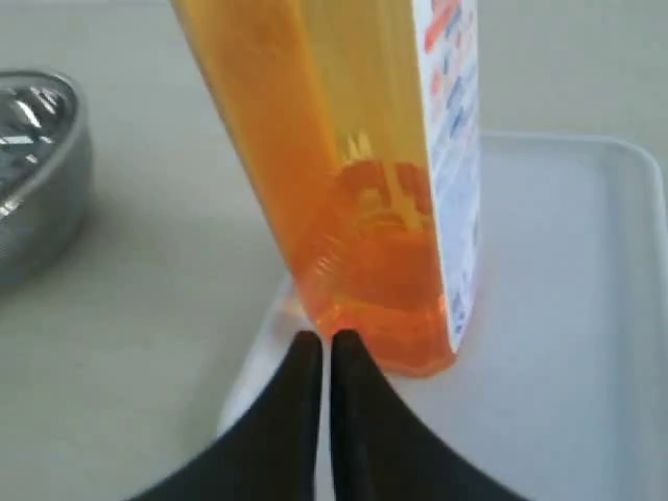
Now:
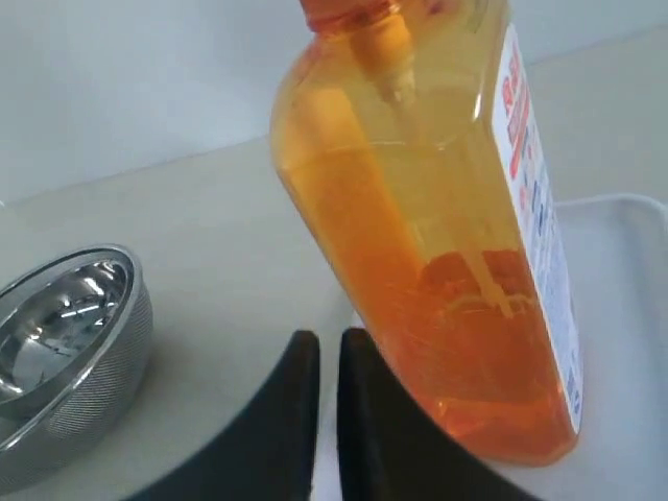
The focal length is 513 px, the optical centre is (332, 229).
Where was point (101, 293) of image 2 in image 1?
[37, 126]
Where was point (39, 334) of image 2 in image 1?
out of view
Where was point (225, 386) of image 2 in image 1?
[166, 255]
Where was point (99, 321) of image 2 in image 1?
[31, 156]
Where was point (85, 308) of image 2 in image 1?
[14, 137]
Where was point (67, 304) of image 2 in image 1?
out of view
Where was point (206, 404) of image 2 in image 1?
[141, 268]
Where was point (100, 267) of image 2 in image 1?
[41, 96]
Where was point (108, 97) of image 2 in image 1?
out of view
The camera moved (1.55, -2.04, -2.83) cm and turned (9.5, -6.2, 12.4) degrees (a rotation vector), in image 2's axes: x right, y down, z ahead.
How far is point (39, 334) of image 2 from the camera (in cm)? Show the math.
Match in image 1: out of view, so can't triangulate
Estimated depth ≈ 42.1 cm
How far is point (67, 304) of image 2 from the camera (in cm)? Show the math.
Match in image 1: out of view, so can't triangulate
Estimated depth ≈ 43.2 cm
